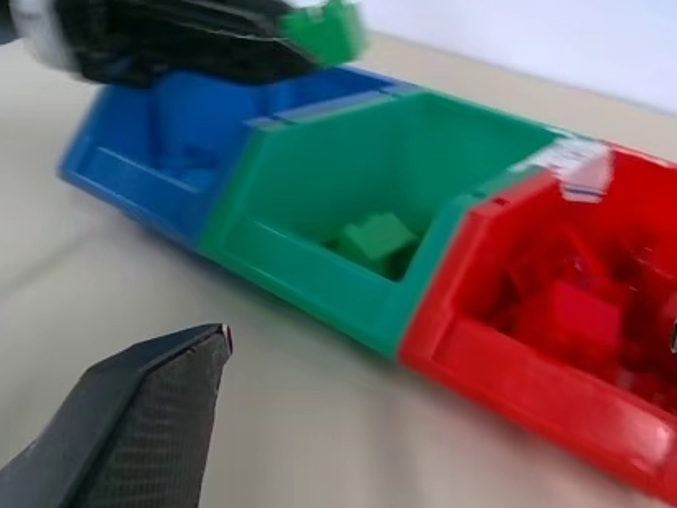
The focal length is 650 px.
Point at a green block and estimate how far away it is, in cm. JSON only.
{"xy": [326, 28], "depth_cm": 26.8}
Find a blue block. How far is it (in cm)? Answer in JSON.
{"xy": [155, 152], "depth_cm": 38.2}
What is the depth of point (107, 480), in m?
0.06
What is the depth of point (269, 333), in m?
0.29
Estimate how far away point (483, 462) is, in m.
0.24
